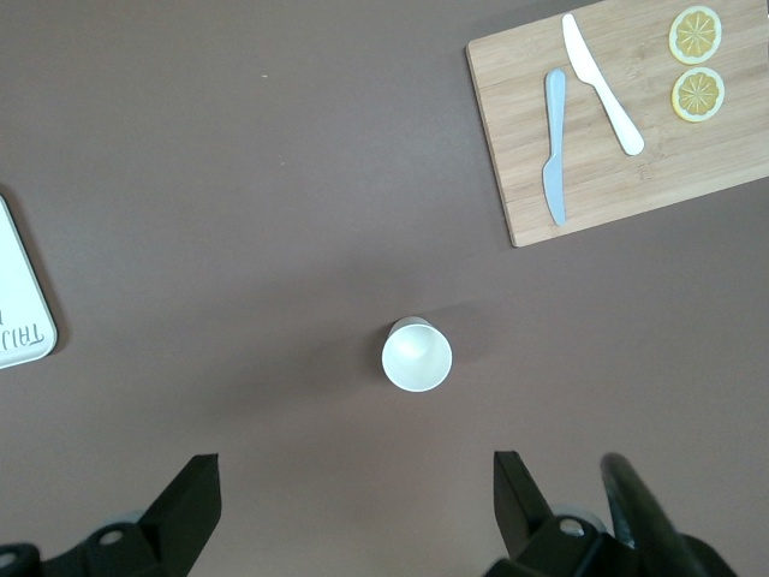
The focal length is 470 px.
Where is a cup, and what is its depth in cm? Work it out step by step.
Location: (415, 354)
Edge pixels: (393, 381), (437, 330)
Size in the image = √((437 − 393)² + (381 − 330)²) = 67 px
True size ≈ 7.9 cm
Depth = focal length × true size ÷ size in the image = 470 × 7.9 ÷ 67 = 55.4 cm
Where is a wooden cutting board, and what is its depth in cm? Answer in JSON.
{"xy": [687, 161], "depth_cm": 54.3}
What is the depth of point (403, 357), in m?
0.565
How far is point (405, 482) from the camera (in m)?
0.621
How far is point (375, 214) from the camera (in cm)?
56.0
